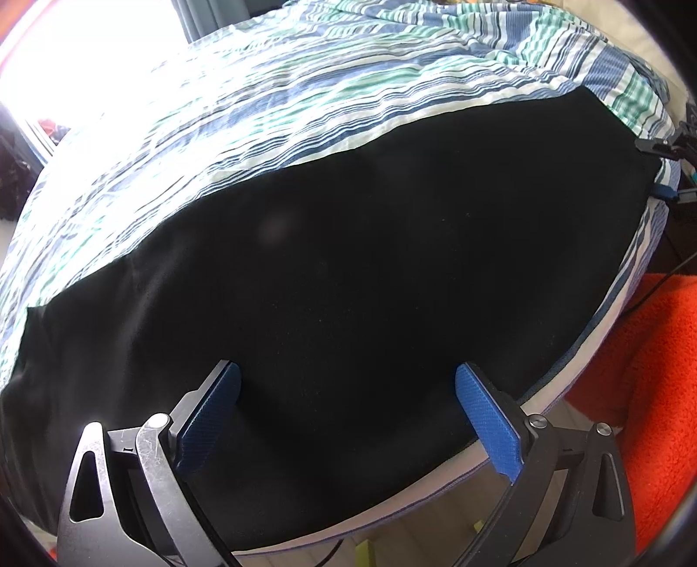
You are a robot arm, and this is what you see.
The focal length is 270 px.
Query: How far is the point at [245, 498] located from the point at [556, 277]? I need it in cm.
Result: Roughly 19.8 cm in a straight line.
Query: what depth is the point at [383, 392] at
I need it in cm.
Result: About 10.8 cm.
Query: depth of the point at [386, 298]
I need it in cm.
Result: Close to 12.4 cm.
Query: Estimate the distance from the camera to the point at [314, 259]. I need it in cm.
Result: Around 13.6 cm.
